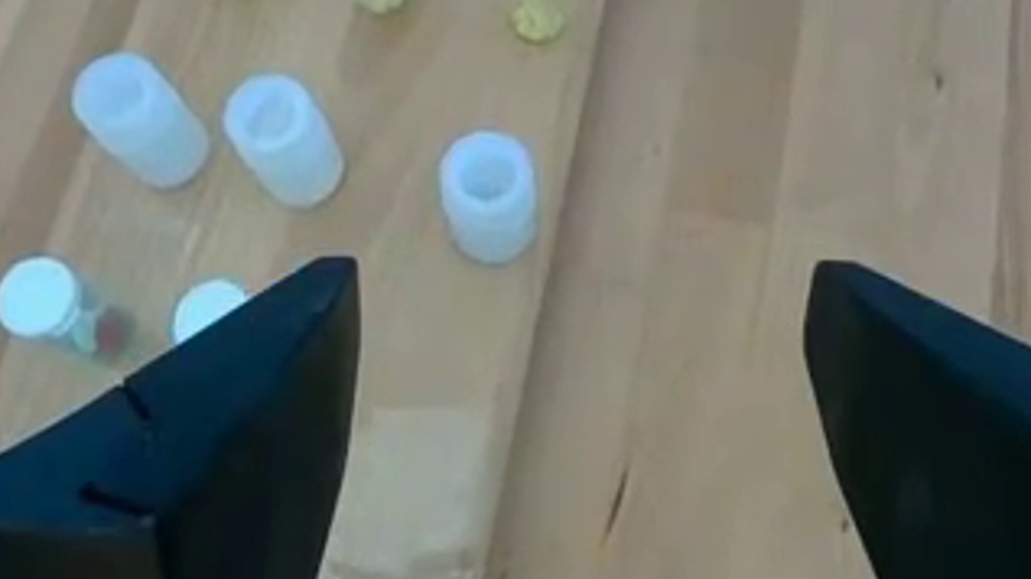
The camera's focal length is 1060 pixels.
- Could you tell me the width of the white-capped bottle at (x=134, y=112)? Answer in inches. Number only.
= 1.3
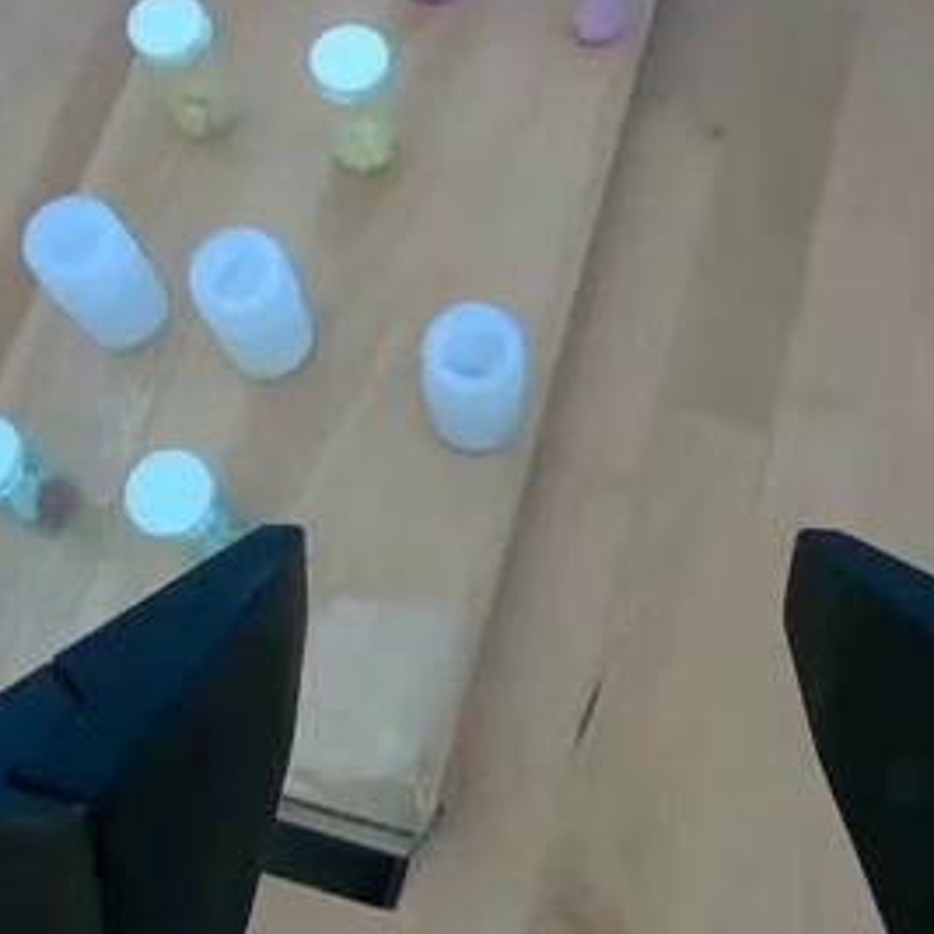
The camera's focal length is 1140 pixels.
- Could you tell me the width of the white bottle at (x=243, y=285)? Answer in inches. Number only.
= 1.2
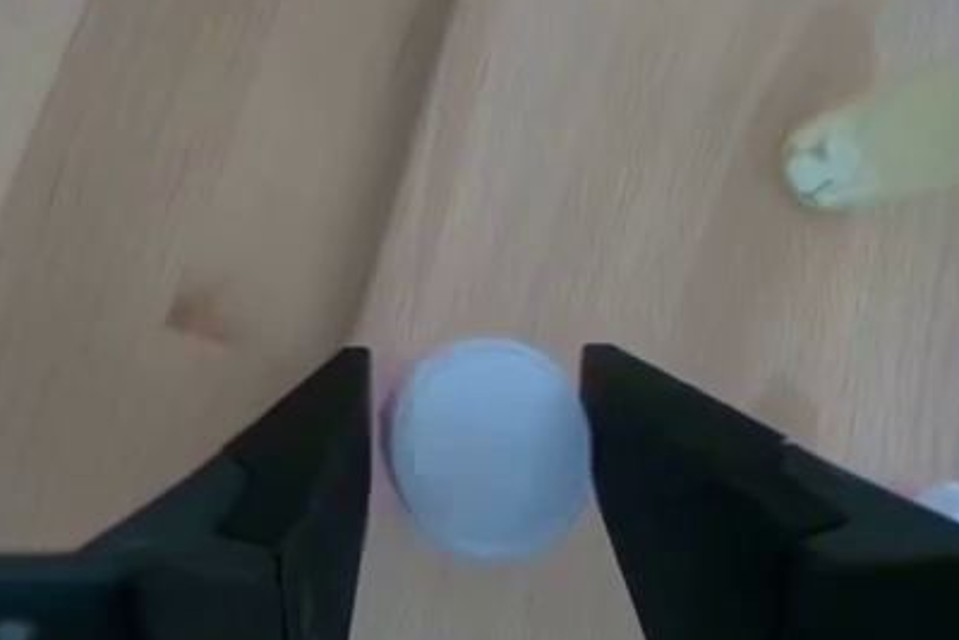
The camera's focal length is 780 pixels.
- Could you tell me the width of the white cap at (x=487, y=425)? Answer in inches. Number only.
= 0.9
